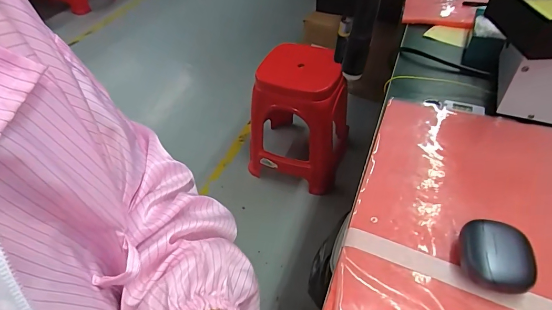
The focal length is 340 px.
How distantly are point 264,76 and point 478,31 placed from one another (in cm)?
74.5

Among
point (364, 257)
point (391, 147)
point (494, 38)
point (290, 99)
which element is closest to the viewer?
point (364, 257)

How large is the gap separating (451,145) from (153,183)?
33.5 cm

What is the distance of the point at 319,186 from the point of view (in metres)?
1.313

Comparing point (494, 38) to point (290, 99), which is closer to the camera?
point (494, 38)

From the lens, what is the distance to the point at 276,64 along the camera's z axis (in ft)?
3.875

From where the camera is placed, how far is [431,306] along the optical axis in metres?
0.257

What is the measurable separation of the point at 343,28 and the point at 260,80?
644 millimetres

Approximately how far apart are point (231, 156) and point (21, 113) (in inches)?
54.62

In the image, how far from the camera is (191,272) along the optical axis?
21.4 cm

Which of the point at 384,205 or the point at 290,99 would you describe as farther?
the point at 290,99

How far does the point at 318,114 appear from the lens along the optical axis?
109.7cm

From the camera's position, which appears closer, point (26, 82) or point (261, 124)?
point (26, 82)

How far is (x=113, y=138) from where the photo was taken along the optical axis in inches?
9.29

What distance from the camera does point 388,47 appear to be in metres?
1.289

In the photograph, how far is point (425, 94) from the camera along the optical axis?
47.4 cm

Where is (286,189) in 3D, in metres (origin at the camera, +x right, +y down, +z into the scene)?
(0.042, 0.136, 1.334)

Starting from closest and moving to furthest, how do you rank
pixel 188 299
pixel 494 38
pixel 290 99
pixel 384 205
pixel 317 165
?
1. pixel 188 299
2. pixel 384 205
3. pixel 494 38
4. pixel 290 99
5. pixel 317 165

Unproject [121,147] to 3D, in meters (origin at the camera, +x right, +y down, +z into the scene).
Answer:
(-0.109, -0.005, 0.239)

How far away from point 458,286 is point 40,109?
30.3cm

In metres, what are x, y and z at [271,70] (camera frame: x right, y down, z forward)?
(-0.017, -0.293, 1.167)

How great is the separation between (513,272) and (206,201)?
243 millimetres

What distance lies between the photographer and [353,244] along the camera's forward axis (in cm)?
30.1
